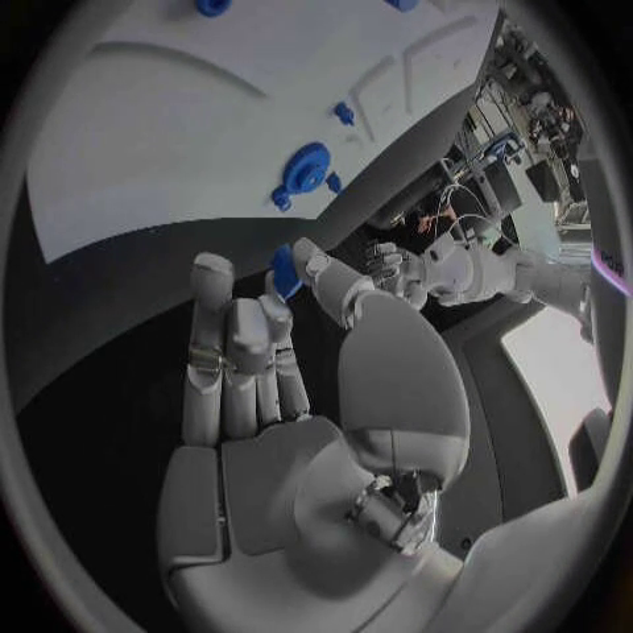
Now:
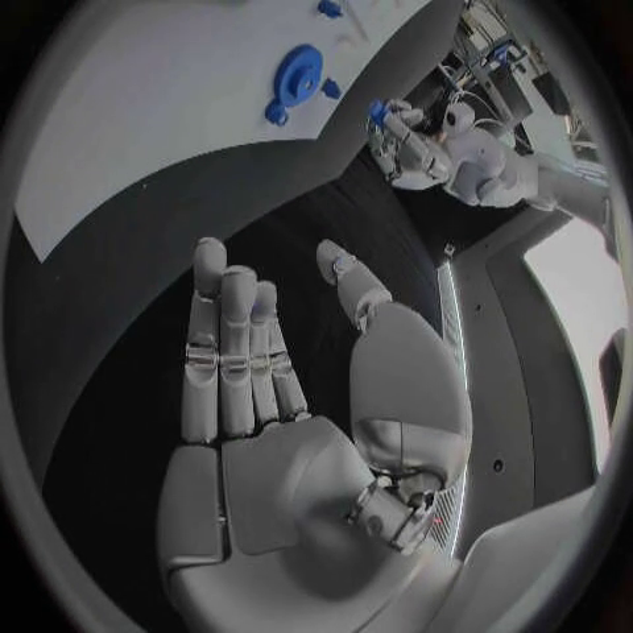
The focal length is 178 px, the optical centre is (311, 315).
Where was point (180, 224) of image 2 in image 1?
[177, 269]
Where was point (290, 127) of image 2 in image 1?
[292, 210]
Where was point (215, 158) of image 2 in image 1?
[220, 224]
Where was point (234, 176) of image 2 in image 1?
[234, 240]
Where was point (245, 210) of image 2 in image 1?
[240, 268]
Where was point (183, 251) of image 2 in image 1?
[176, 291]
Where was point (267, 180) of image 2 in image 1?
[264, 247]
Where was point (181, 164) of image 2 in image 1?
[189, 222]
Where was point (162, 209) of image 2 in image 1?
[165, 254]
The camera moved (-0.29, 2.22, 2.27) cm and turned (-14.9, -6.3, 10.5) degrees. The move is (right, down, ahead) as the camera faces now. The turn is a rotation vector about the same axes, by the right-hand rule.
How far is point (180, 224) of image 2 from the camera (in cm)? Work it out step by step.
Same point in image 1: (177, 269)
Lens distortion: too large to triangulate
Depth by eye ≈ 17.5 cm
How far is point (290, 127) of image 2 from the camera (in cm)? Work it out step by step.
Same point in image 1: (292, 210)
Lens distortion: too large to triangulate
Depth by eye ≈ 19.8 cm
